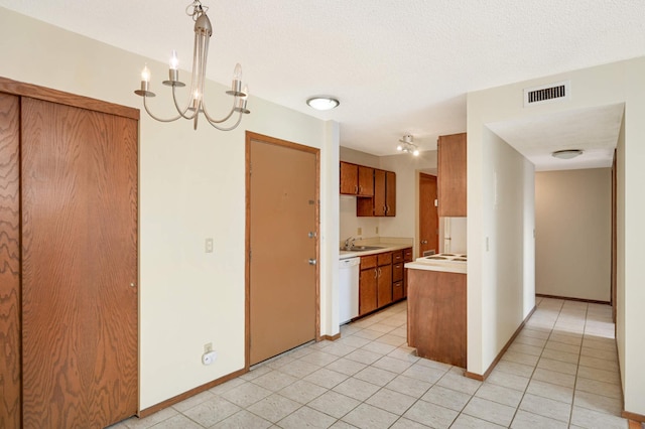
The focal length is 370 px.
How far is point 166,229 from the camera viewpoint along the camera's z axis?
264 cm

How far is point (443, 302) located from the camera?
352 centimetres

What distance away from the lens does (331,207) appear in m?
4.09

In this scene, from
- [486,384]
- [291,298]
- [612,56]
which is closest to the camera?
[612,56]

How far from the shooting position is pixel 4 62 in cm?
194

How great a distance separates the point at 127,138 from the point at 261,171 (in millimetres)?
1192

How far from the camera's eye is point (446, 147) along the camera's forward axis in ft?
11.9

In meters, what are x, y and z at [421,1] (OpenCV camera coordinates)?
(0.50, -1.07, 1.83)

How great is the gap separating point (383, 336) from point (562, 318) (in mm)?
2609

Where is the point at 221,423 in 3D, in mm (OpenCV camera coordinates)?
(-675, 1394, 2439)

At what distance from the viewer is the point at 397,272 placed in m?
5.75

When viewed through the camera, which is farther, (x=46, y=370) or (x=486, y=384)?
(x=486, y=384)

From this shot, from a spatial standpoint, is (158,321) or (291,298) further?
(291,298)

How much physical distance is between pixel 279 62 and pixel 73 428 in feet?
8.85

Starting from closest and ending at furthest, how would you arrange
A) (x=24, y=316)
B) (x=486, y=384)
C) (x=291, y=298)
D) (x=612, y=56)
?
(x=24, y=316) → (x=612, y=56) → (x=486, y=384) → (x=291, y=298)

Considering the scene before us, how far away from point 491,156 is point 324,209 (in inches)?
69.3

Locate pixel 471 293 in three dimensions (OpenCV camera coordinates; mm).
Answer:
(1280, 681, 3150)

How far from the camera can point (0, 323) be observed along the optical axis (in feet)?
6.41

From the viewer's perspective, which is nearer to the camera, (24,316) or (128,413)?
(24,316)

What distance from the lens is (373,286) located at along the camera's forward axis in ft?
16.8

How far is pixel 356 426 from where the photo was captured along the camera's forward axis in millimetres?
2410

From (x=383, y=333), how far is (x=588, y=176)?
4.34m

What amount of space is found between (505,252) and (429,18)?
8.63 ft
